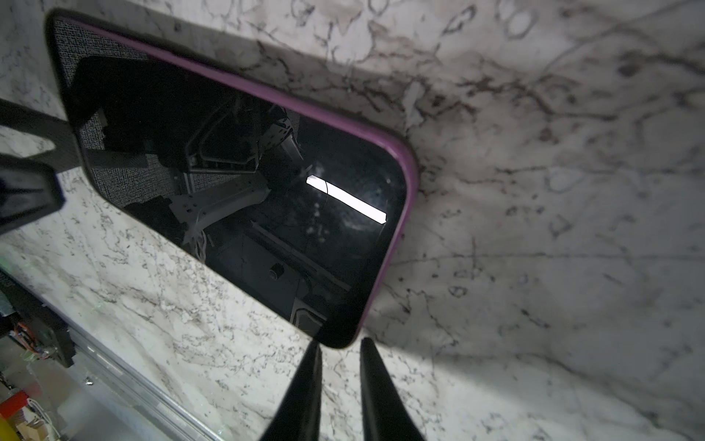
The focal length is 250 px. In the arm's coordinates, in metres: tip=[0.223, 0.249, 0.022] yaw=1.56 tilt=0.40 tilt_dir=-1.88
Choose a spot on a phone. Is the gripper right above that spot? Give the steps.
Phone: pixel (270, 182)
Spot straight below the gripper: (340, 353)
Gap right in the image: about -0.026 m
Gap up in the image: about 0.060 m
Image right, in the arm's axes = (cos(yaw), sin(yaw)) = (cos(1.56), sin(1.56)) = (0.011, 1.000)
Image up, in the arm's axes = (-sin(yaw), cos(yaw)) = (-1.000, 0.011)
Move = gap right * image right + gap up * image up = -0.026 * (0.011, 1.000) + 0.060 * (-1.000, 0.011) = (-0.060, -0.025) m
Target = tip + move = (0.223, 0.249) + (-0.060, -0.025) = (0.163, 0.224) m
Length of the move = sqrt((-0.060)^2 + (-0.025)^2) = 0.065 m
Lined up (within 0.02 m)? 0.065 >= 0.02, so no
